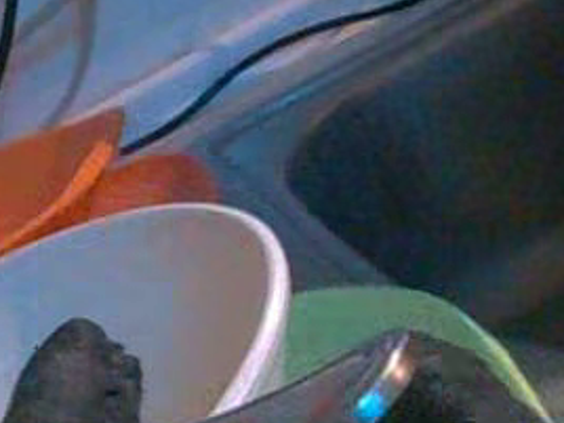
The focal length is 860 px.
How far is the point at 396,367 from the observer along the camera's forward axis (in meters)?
0.09

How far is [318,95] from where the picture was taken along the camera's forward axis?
1.686 ft

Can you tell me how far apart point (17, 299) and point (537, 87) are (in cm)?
38.5

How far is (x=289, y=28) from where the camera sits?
58.1cm

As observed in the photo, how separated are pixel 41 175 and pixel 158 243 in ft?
0.79

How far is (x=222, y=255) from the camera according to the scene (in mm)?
194

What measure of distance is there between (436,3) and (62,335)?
51.6 cm

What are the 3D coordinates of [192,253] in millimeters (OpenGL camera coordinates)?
(-22, -10, -203)

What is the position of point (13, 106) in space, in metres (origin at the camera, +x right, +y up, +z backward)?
(-0.174, 0.068, -0.547)

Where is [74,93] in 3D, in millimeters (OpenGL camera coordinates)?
(-136, 76, -557)

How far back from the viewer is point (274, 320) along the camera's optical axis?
15.0cm

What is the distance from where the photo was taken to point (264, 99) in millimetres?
541

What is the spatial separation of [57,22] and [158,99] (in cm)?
8.0

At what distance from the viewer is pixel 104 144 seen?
36.9cm

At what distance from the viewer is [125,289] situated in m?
0.22

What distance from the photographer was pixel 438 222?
0.53m

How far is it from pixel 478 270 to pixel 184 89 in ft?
0.72
